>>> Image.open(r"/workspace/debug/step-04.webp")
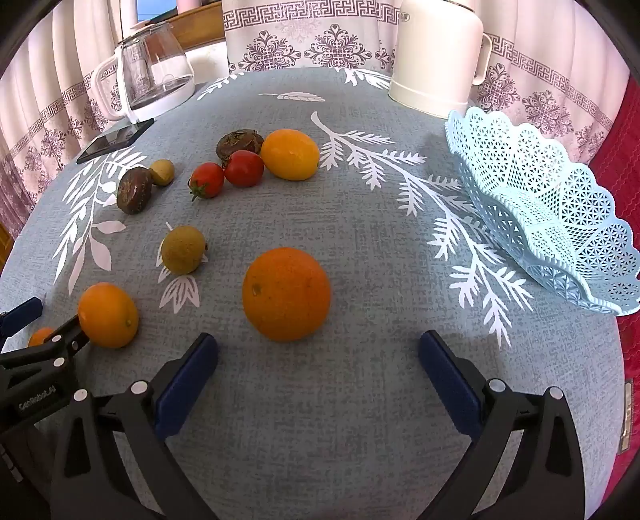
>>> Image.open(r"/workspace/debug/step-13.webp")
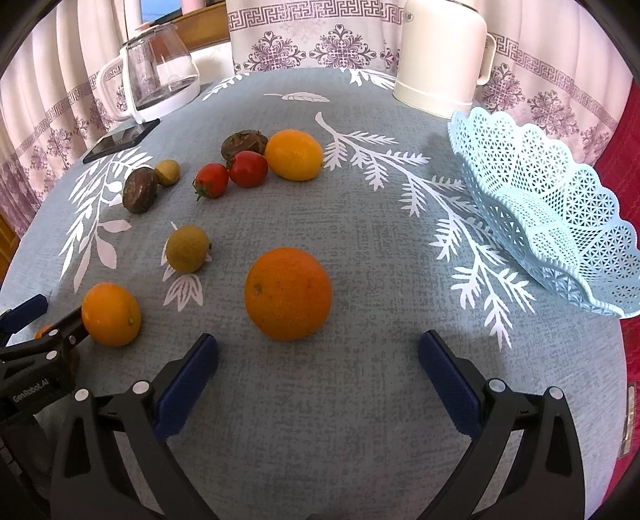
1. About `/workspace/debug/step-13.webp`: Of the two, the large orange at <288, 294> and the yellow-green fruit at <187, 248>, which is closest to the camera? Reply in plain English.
That would be the large orange.
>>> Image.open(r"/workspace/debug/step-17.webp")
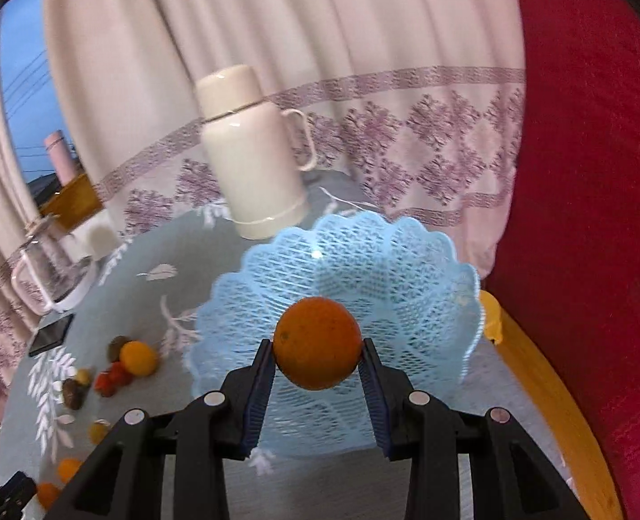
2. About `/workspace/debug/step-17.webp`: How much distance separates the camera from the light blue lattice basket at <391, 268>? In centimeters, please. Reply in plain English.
Maybe 24.3 cm.
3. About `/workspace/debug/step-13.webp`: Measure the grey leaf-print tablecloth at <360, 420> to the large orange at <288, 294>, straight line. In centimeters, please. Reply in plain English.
It comes to 6.2 cm.
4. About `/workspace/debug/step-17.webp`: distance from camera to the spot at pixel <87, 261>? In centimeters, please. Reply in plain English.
Looks like 46.9 cm.
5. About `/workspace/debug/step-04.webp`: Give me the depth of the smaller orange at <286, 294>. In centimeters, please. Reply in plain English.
Roughly 9.1 cm.
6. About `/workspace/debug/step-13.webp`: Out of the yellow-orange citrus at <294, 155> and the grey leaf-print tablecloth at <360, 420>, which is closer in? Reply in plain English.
It's the grey leaf-print tablecloth.
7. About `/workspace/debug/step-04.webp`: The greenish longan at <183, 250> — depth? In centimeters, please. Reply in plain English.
I'd estimate 11.9 cm.
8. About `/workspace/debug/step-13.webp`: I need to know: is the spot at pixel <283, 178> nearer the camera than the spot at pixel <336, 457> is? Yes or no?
No
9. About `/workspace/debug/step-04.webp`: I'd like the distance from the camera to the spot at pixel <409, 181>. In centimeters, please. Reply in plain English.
Depth: 17.5 cm.
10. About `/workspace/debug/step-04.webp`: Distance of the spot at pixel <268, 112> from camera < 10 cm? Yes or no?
No
